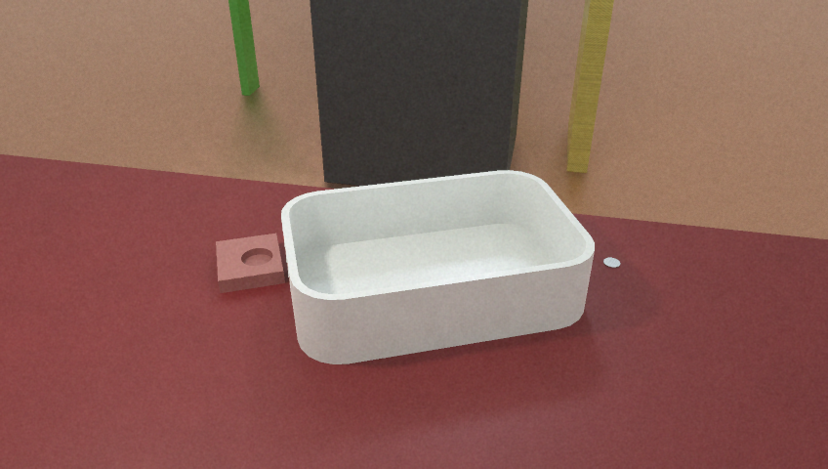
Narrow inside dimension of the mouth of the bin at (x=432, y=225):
17.8 cm
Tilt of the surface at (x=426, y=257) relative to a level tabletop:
0°
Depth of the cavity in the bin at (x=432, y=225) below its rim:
6.7 cm
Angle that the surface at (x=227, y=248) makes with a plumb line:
90°
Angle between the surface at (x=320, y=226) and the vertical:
0°
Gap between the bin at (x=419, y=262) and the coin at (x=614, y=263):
5.0 cm
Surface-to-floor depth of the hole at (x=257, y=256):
0.9 cm
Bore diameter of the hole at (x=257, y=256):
3.4 cm
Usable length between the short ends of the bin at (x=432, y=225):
27.7 cm
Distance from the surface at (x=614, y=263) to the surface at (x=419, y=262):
21.7 cm
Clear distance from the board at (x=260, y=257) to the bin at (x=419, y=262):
0.4 cm
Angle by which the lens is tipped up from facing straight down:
57°
